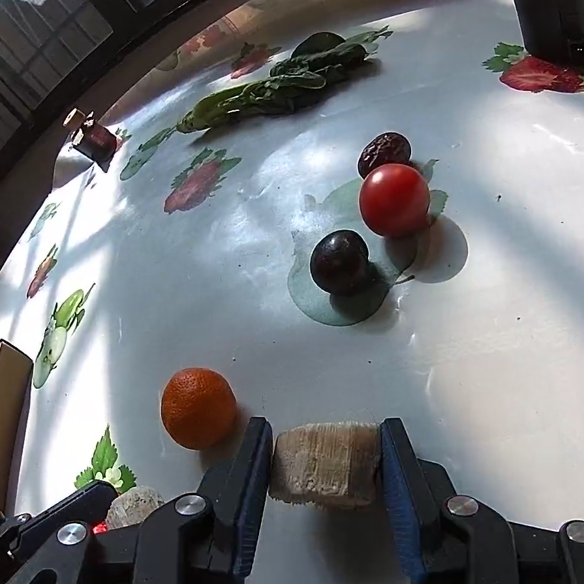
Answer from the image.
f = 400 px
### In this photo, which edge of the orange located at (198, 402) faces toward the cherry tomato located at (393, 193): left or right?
right

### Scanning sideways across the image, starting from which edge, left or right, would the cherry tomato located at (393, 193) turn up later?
left

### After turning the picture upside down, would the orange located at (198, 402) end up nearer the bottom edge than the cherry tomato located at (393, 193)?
no

